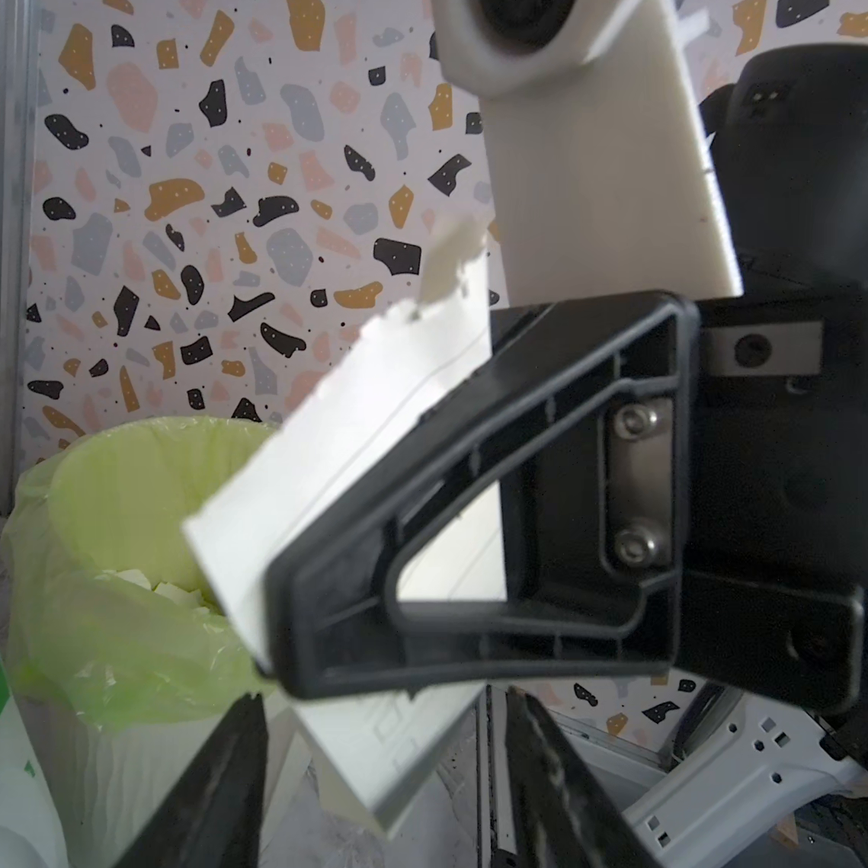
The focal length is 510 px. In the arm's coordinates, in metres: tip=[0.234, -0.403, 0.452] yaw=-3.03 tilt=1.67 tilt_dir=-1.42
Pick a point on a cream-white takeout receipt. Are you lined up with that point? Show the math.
Cream-white takeout receipt: pixel (364, 428)
Spot straight below the gripper: (390, 721)
Error right in the picture: about -0.020 m
Error up in the picture: about -0.014 m, ignoring height (the point only appears above the landing spot because of the viewpoint)
Picture right, in the arm's axes = (cos(yaw), sin(yaw)) = (cos(-3.03), sin(-3.03)) = (-0.994, -0.111)
Picture up, in the arm's axes = (-sin(yaw), cos(yaw)) = (0.111, -0.994)
Move = error right * picture right + error up * picture up = -0.020 * (-0.994, -0.111) + (-0.014) * (0.111, -0.994) = (0.018, 0.016) m
Target = tip + move = (0.234, -0.403) + (0.018, 0.016) = (0.252, -0.387) m
Distance to move = sqrt(0.018^2 + 0.016^2) = 0.024 m
Lined up (within 0.02 m)? 0.024 >= 0.02, so no
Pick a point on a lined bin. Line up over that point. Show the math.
Lined bin: pixel (110, 507)
Spot straight below the gripper: (390, 721)
Error right in the picture: about -0.190 m
Error up in the picture: about 0.313 m
Picture right, in the arm's axes = (cos(yaw), sin(yaw)) = (cos(-3.03), sin(-3.03)) = (-0.994, -0.111)
Picture up, in the arm's axes = (-sin(yaw), cos(yaw)) = (0.111, -0.994)
Move = error right * picture right + error up * picture up = -0.190 * (-0.994, -0.111) + 0.313 * (0.111, -0.994) = (0.224, -0.290) m
Target = tip + move = (0.234, -0.403) + (0.224, -0.290) = (0.458, -0.693) m
Distance to move = sqrt(0.224^2 + (-0.290)^2) = 0.366 m
Lined up already (within 0.02 m)? 0.366 >= 0.02, so no
